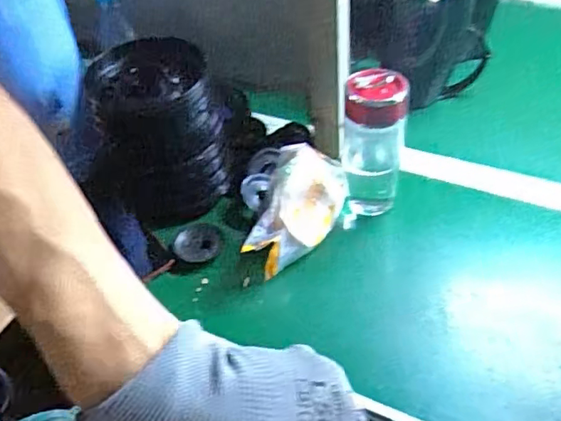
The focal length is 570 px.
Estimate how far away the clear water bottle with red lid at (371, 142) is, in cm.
67.9
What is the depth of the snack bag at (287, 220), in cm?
68.7
